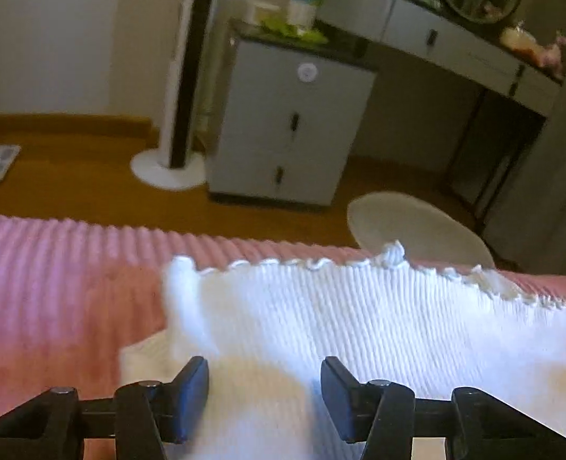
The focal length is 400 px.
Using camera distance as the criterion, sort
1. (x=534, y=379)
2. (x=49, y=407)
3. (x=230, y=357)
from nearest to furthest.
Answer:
(x=49, y=407), (x=230, y=357), (x=534, y=379)

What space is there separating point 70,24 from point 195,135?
0.669 metres

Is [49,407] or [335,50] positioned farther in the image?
[335,50]

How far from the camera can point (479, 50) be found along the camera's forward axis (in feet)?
3.472

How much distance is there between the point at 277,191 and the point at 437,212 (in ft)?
2.429

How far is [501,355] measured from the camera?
220 millimetres

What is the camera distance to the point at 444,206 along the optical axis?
5.533ft

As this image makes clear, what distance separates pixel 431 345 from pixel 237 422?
0.131m

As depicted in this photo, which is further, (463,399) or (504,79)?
(504,79)

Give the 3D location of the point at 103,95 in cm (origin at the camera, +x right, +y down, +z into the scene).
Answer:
(-69.3, -54.2, 139.4)

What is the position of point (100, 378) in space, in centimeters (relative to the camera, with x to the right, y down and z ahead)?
(-8.9, 7.1, 17.0)

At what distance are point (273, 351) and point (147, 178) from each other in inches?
46.56

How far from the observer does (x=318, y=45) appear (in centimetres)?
108.1

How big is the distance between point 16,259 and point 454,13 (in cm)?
160.4

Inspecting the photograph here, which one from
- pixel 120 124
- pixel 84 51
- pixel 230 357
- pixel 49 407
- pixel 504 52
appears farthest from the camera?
pixel 120 124

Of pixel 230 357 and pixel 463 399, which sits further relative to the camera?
pixel 230 357

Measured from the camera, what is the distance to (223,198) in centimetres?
128.0

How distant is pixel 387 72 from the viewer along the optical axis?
1.477 m

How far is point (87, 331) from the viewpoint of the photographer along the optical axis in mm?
190

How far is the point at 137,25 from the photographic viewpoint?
1.262 metres

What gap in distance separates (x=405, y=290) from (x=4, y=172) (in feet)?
4.492

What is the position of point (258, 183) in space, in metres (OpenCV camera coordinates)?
(-0.077, -0.146, 1.234)

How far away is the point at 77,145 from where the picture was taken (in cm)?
135.6
